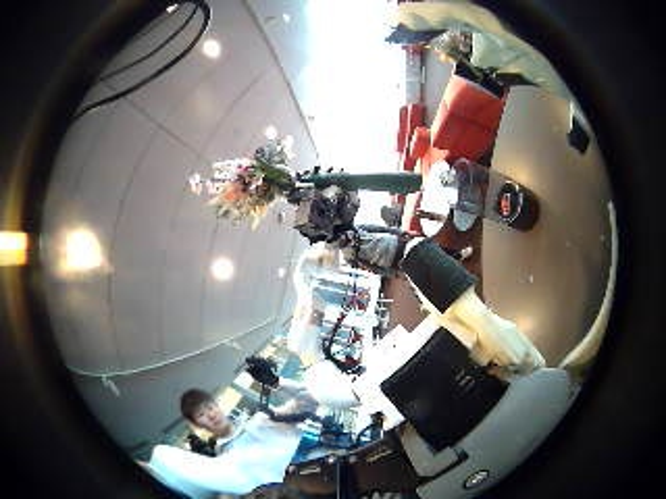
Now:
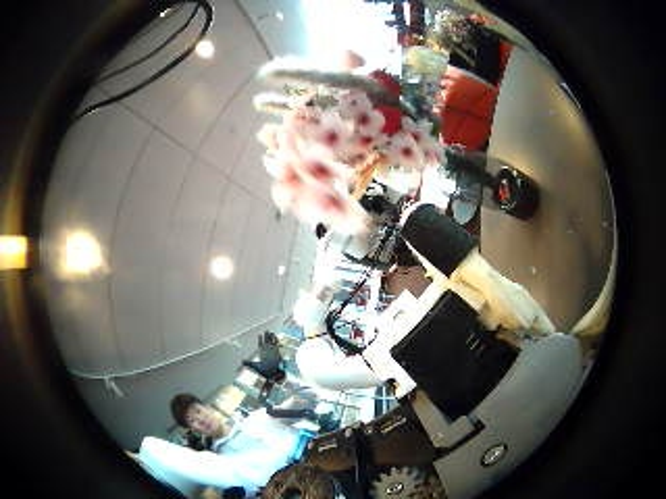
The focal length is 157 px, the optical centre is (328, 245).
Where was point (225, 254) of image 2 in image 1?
[226, 256]
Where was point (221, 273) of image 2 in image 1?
[222, 274]
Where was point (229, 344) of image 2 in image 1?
[229, 345]
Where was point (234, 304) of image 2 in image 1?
[234, 305]
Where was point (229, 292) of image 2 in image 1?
[230, 293]
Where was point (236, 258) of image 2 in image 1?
[237, 260]
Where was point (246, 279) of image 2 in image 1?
[247, 281]
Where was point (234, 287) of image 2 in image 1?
[234, 289]
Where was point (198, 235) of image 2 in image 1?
[200, 236]
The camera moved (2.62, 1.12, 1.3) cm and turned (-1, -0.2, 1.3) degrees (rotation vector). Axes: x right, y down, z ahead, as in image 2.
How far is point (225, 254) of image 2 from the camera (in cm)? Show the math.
Match in image 1: (226, 256)
Lens distortion: too large to triangulate
Estimated depth ~ 176.3 cm
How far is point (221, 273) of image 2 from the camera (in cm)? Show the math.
Match in image 1: (222, 274)
Lens distortion: too large to triangulate
Estimated depth ~ 171.2 cm
